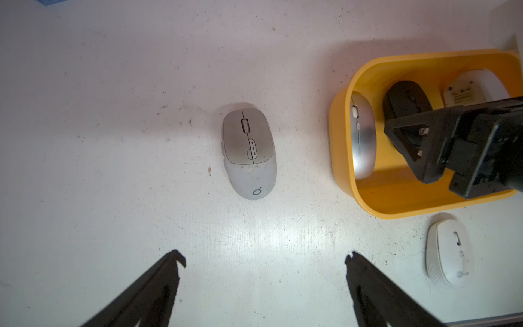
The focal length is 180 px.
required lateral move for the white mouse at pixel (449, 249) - Right
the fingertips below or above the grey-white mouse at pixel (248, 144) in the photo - Below
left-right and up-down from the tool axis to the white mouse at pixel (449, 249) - Right 27.5 cm, then down 14.1 cm
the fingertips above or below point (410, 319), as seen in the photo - Above
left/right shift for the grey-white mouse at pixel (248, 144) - Left 1.6 cm
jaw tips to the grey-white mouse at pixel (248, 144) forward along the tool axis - 13.4 cm
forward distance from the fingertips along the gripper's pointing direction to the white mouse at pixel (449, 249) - 12.1 cm
